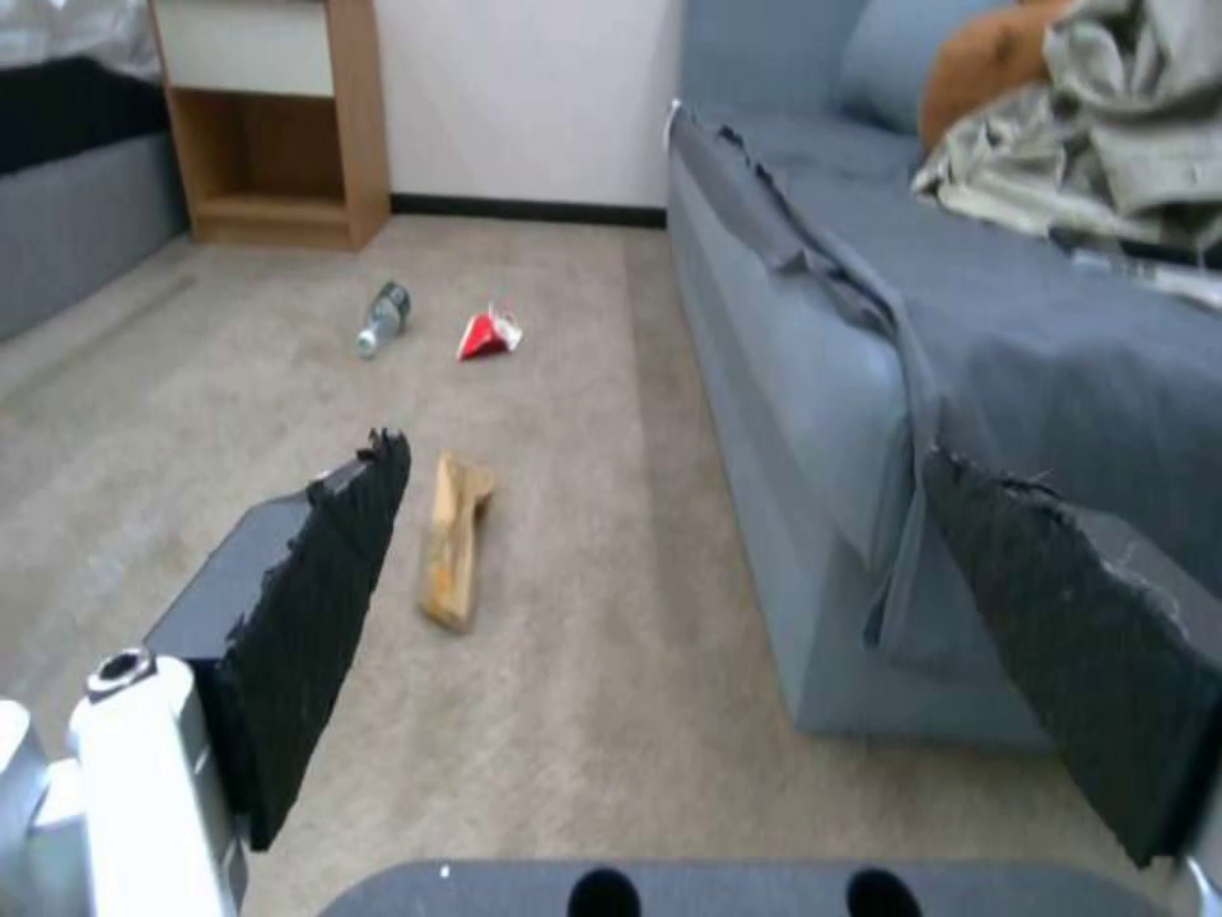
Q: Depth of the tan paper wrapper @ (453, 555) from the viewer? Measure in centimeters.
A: 65.2 centimeters
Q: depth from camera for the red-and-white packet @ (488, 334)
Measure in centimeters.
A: 115.6 centimeters
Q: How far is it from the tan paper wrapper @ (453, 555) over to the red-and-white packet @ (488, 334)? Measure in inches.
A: 22.3 inches
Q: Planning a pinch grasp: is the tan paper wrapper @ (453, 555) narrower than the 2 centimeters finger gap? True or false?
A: False
